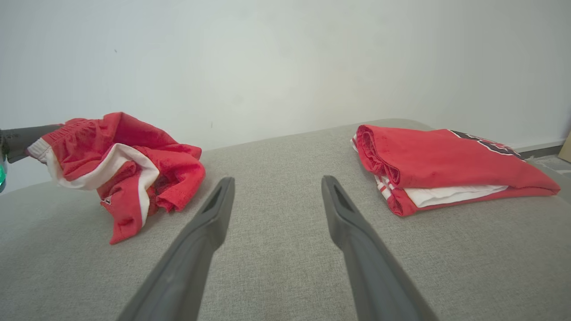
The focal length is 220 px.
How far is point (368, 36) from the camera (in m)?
0.545
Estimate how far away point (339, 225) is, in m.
0.081
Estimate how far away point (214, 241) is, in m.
0.079
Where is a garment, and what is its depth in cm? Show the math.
Position in the image: (112, 155)
Edge pixels: (85, 119), (169, 211)
Size in pixels = sqrt((169 - 85)**2 + (211 - 119)**2) = 125 px
True size ~ 14.2 cm
Depth = focal length * true size / size in pixels = 220 * 14.2 / 125 = 25.0 cm
